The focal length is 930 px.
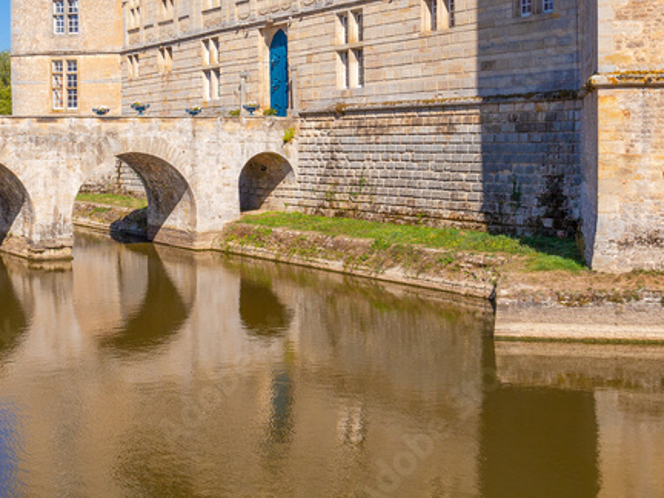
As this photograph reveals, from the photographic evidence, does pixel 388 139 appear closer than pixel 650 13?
No

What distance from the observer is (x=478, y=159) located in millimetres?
21356

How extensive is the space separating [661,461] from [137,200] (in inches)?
988

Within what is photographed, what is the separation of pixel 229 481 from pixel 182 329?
24.5 feet

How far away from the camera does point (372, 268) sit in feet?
68.8

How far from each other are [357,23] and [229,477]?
17873mm

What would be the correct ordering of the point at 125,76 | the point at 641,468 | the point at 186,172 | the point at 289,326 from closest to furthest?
the point at 641,468 → the point at 289,326 → the point at 186,172 → the point at 125,76

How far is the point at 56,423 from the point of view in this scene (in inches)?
448

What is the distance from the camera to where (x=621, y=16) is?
14410mm

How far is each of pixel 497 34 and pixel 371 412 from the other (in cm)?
1203

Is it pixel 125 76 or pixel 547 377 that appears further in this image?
pixel 125 76

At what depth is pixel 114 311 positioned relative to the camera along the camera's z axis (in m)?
18.2

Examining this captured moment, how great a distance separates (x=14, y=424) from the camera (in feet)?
37.2

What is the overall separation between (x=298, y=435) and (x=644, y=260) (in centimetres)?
681

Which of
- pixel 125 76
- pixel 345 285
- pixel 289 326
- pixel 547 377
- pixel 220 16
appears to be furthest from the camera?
pixel 125 76

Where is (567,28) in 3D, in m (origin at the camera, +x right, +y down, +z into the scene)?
(4.95, -4.64, 19.19)

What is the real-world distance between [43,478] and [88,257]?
16.5 meters

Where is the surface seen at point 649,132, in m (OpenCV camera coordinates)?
(4.96, -1.83, 14.48)

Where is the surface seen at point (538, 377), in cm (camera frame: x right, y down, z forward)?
(278, 170, 1277)

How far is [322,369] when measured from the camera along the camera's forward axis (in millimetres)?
13691

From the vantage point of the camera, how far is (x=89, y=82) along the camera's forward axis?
36483 mm

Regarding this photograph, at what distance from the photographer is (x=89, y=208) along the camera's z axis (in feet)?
108

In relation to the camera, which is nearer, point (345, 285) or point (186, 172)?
point (345, 285)
